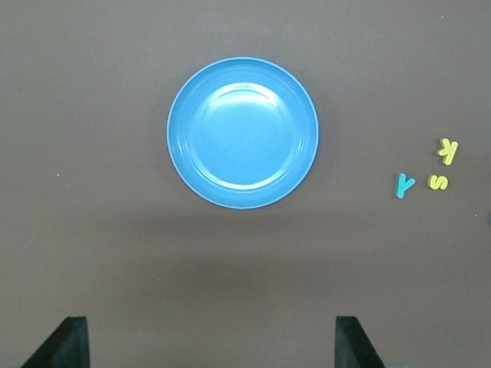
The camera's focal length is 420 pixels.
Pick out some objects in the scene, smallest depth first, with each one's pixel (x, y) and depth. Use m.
blue plate: [243, 132]; 0.561 m
yellow letter: [449, 148]; 0.568 m
blue letter: [404, 184]; 0.574 m
yellow letter: [436, 182]; 0.575 m

